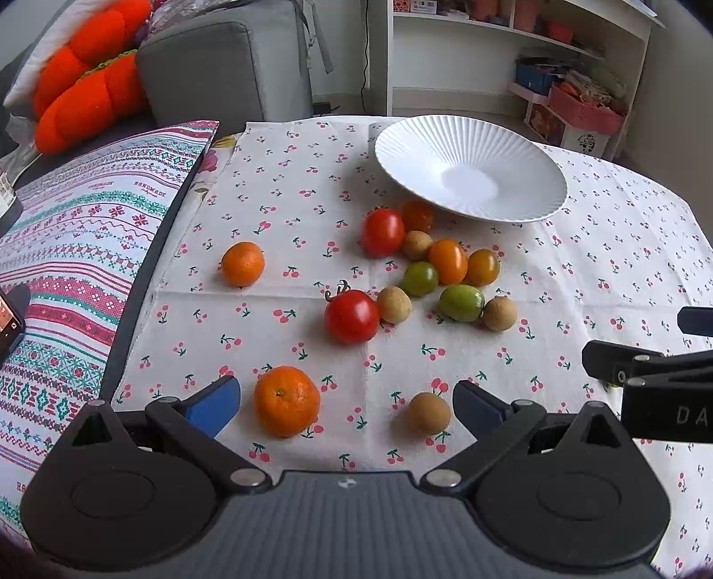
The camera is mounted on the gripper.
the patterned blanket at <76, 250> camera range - 225 mm.
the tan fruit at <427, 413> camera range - 191 mm.
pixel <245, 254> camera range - 261 mm.
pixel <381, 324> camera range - 251 mm.
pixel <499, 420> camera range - 96 mm.
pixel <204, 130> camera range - 391 mm.
